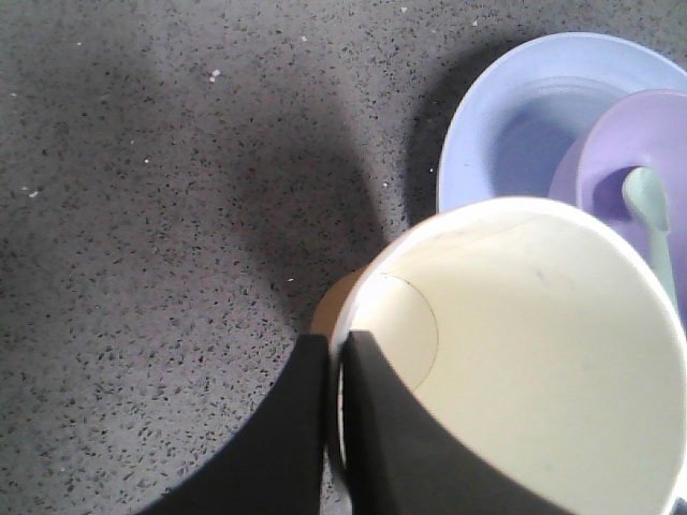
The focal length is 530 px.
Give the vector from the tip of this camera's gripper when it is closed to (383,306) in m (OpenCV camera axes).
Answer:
(0.020, -0.002, 0.095)

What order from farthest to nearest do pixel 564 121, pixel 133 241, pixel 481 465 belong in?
pixel 564 121 → pixel 133 241 → pixel 481 465

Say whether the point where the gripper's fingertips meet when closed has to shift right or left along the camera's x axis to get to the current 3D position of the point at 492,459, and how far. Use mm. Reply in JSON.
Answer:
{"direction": "right", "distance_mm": 47}

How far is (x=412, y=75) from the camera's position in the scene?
30.4 centimetres

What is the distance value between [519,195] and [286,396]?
0.238 metres

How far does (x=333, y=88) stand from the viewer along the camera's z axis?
0.291 metres

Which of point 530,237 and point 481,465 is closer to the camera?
point 481,465

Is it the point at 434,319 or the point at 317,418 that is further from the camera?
the point at 434,319

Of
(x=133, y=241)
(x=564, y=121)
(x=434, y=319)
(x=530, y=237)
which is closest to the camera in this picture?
(x=530, y=237)

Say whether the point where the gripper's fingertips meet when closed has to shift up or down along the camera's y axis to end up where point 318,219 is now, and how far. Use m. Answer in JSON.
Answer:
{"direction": "up", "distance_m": 0.039}

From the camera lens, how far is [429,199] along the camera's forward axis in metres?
0.288

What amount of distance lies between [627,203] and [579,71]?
84mm

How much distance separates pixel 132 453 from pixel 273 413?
176 millimetres

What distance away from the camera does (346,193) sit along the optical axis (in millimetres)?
278

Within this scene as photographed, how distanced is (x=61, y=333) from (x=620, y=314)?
8.40 inches

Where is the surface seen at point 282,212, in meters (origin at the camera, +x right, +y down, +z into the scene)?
(-0.026, -0.012, 0.268)

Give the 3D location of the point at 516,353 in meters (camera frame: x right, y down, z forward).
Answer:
(0.059, 0.038, 0.172)

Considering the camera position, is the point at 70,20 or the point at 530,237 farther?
the point at 70,20

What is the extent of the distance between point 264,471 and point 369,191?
8.75 inches

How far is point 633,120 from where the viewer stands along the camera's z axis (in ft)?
0.920

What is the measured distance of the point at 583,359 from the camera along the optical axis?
0.500 ft

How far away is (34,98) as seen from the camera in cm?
25.0

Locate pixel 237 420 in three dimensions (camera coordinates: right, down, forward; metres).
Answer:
(-0.043, 0.083, 0.242)

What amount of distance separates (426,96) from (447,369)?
0.166 m

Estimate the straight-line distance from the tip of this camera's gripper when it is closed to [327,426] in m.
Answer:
0.016

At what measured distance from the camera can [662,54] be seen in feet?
1.190

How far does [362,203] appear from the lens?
0.279 meters
